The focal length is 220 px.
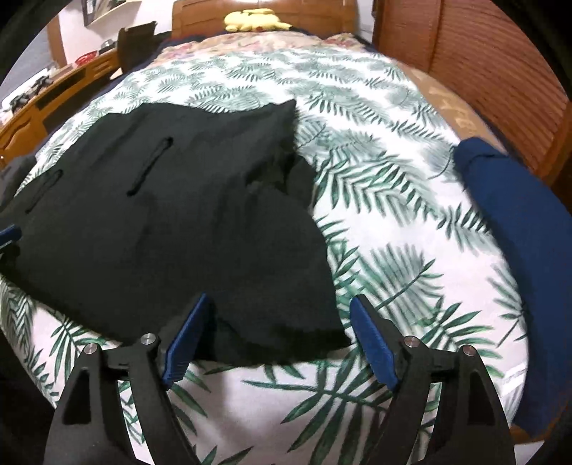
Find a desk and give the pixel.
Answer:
(46, 96)

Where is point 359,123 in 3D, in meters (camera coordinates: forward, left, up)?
(0.286, -0.120, 0.172)

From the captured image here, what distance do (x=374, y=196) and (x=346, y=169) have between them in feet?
0.16

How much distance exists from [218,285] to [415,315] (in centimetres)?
12.5

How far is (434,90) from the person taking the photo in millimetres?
331

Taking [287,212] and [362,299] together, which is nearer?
[362,299]

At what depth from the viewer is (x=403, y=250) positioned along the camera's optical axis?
0.498 ft

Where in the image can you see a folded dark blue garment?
(514, 229)

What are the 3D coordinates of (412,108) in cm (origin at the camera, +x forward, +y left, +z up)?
(31.0, -25.3, 24.6)

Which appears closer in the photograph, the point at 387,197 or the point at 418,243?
the point at 418,243

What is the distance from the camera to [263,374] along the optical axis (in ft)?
0.33

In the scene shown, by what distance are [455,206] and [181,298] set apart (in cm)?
26.5

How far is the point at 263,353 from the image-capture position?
10.2cm

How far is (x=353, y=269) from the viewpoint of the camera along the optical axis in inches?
5.49

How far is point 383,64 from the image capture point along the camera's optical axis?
41.9 cm

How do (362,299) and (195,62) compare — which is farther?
(195,62)

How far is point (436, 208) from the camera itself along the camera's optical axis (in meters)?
0.18

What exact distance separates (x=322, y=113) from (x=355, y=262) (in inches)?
10.24

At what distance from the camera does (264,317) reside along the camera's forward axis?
0.341 feet
